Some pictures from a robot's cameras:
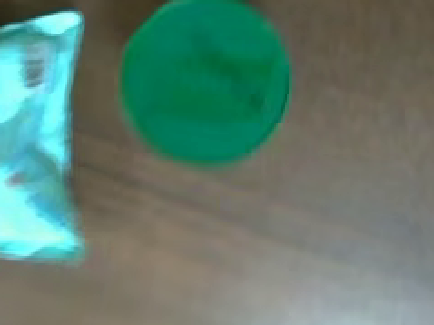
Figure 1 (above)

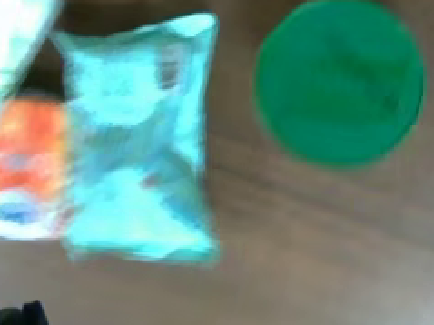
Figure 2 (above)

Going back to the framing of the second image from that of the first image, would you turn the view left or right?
Left
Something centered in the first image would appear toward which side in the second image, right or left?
Right
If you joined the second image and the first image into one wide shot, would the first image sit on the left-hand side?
No
